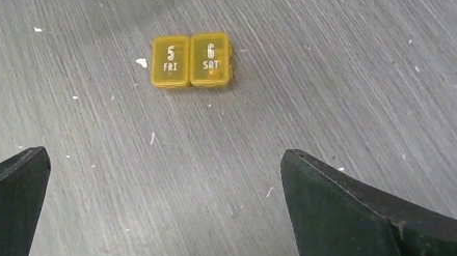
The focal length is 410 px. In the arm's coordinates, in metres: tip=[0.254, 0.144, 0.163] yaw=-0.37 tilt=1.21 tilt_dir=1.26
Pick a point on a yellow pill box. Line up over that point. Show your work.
Yellow pill box: pixel (210, 48)
Where the gripper would land: (200, 202)
Offset right in the image ≈ 0.012 m
Offset up in the image ≈ 0.109 m
Image right, in the arm's axes = (cos(yaw), sin(yaw)) = (cos(-0.37), sin(-0.37)) = (0.932, -0.362)
Image up, in the arm's axes = (-sin(yaw), cos(yaw)) = (0.362, 0.932)
Move = offset right * image right + offset up * image up = 0.012 * (0.932, -0.362) + 0.109 * (0.362, 0.932) = (0.051, 0.097) m
Goal = tip + move = (0.254, 0.144) + (0.051, 0.097) = (0.305, 0.241) m
Length of the move = sqrt(0.051^2 + 0.097^2) = 0.110 m
Already lined up (within 0.02 m)? 0.110 >= 0.02, so no
